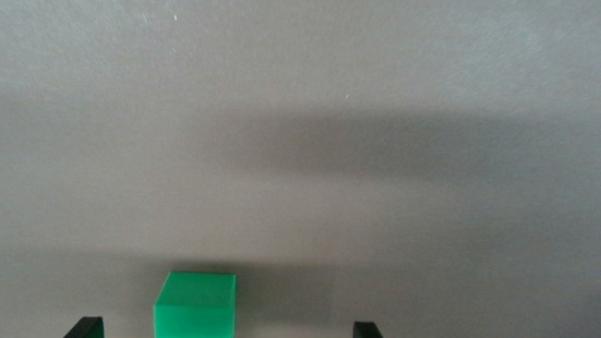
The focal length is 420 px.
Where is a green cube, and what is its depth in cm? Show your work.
Position in the image: (194, 323)
Opposite edges: (154, 321), (234, 324)
Size in the image = √((234 − 154)² + (324 − 321)²) = 80 px
Physical size ≈ 3.5 cm
Depth = focal length × physical size / size in the image = 420 × 3.5 / 80 = 18.4 cm
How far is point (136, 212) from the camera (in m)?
0.21
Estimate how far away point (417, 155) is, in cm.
19.5
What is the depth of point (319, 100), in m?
0.19
